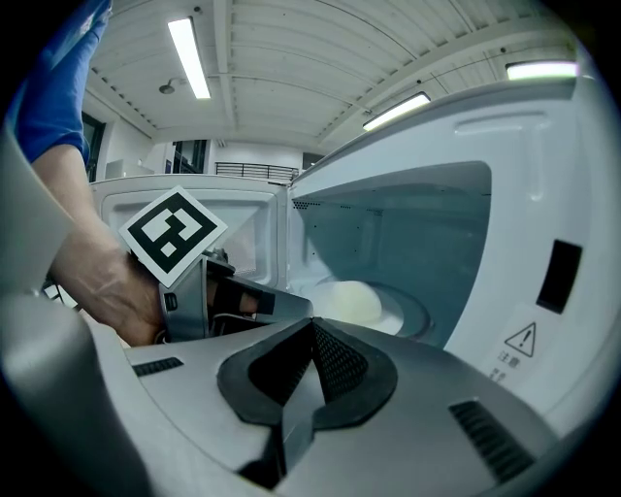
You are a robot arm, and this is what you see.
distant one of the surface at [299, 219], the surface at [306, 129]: the surface at [306, 129]
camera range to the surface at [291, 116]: 2.21 meters
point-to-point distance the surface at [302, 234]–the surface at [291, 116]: 3.21 meters
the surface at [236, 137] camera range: 2.48 meters
